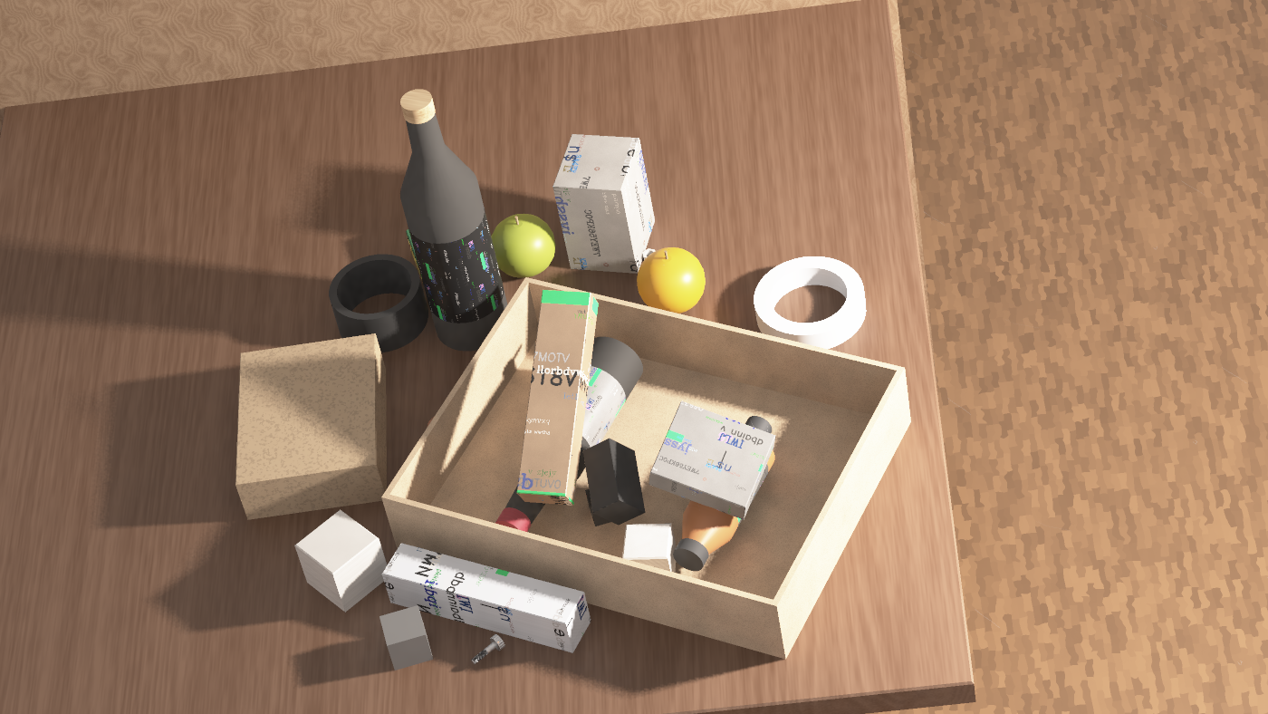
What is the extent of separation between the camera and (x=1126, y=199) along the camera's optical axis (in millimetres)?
4163

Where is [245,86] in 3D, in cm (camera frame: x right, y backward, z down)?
(-42.8, -340.9, -29.8)

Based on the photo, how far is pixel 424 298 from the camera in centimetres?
310.3

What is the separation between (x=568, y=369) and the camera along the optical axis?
285.2 cm

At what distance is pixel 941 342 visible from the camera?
4.03m

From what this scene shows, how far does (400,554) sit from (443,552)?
0.05 m

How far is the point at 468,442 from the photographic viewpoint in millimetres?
2981

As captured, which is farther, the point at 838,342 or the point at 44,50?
the point at 44,50

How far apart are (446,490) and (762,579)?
331 millimetres

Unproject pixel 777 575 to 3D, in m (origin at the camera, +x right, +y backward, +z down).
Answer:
(0.131, -2.815, 0.199)

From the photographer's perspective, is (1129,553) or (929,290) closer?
(1129,553)

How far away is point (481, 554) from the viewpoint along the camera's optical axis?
9.342 ft

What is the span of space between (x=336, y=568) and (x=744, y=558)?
1.225 feet

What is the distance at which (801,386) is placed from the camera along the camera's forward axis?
2951 millimetres

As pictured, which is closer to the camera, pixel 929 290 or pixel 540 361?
pixel 540 361

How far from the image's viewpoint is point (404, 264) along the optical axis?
3.10 meters

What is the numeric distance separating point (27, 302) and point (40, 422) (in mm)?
180
